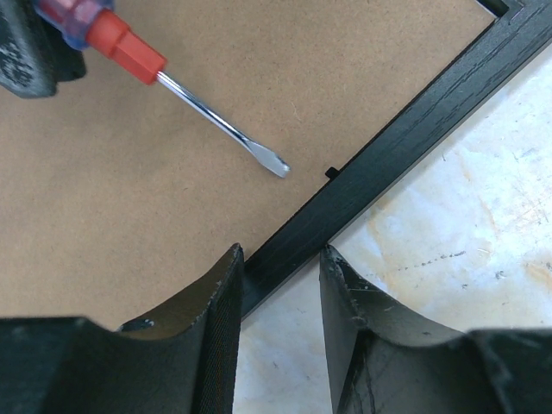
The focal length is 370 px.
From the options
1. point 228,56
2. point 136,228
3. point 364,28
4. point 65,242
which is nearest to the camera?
point 364,28

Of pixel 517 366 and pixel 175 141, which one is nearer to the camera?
pixel 517 366

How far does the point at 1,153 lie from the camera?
223 mm

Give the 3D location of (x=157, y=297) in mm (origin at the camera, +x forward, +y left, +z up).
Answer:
(179, 57, -44)

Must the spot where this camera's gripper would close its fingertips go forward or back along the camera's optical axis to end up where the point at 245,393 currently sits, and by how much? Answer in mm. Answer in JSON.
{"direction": "forward", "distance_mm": 21}

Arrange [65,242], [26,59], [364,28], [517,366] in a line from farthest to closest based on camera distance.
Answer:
[65,242] → [364,28] → [26,59] → [517,366]

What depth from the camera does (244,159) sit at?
156 millimetres

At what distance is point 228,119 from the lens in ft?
0.517

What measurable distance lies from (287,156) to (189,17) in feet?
0.259

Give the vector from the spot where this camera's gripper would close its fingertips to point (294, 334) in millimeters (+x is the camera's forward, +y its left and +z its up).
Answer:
(10, -5, -35)

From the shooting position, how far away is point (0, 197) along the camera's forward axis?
0.740 feet

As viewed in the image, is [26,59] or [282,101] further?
[282,101]

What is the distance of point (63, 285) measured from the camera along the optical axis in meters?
0.206

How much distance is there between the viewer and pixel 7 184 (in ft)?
0.729

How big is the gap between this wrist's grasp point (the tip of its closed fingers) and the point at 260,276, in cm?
1.4

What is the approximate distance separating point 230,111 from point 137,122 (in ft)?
0.170

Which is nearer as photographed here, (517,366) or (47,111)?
(517,366)

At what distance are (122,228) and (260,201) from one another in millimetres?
78

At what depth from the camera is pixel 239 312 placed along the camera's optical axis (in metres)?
0.121

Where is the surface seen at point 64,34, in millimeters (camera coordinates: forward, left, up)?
(115, 65, 53)

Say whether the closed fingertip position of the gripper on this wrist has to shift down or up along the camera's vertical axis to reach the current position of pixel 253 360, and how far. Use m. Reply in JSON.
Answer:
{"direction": "down", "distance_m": 0.050}

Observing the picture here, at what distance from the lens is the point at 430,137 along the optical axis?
0.126m

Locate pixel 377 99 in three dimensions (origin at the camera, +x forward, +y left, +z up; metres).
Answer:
(0.132, -0.036, 0.038)

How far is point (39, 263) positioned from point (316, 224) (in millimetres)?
169

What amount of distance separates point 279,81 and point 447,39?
62mm

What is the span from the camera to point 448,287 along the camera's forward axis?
0.134 meters

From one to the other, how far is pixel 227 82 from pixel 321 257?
83 mm
